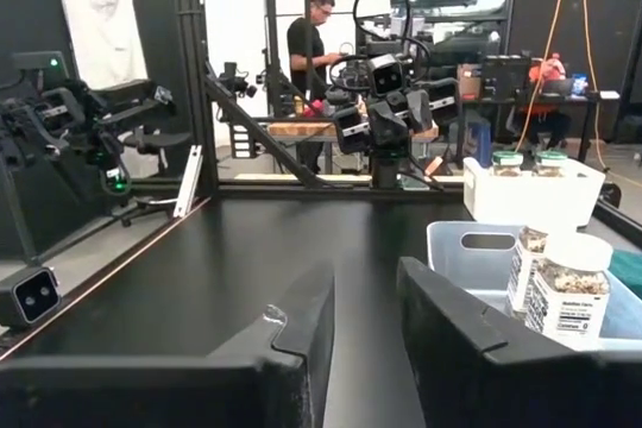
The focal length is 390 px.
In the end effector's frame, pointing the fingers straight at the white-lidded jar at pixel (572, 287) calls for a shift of 16.5 cm to the right and 9.6 cm down.
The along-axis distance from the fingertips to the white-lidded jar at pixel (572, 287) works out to 15.1 cm.
